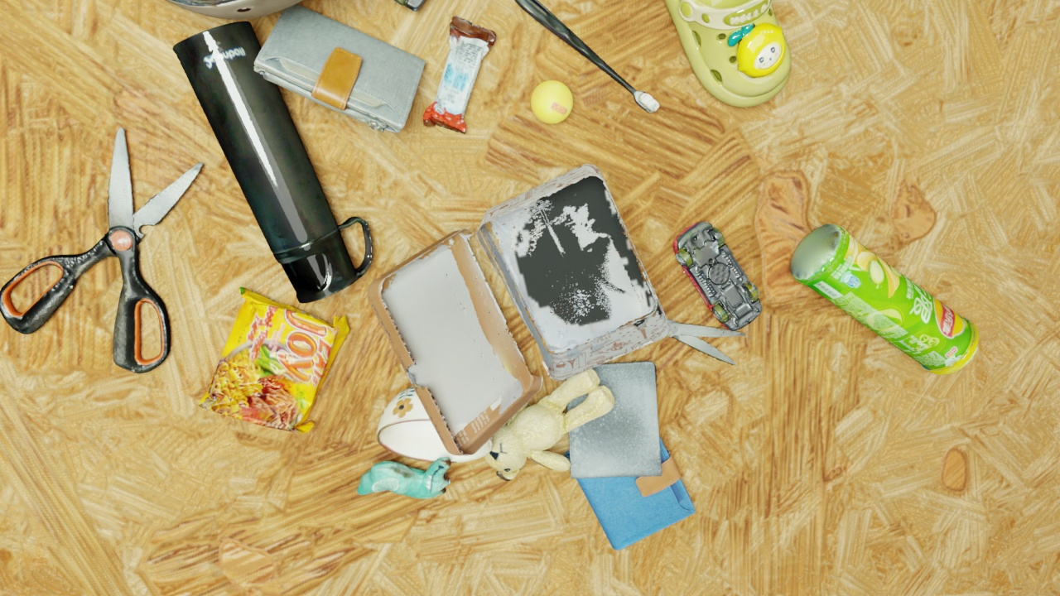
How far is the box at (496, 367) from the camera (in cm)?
71.5
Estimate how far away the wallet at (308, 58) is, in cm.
65.9
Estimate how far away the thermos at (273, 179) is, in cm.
68.7
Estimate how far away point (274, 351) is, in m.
0.71
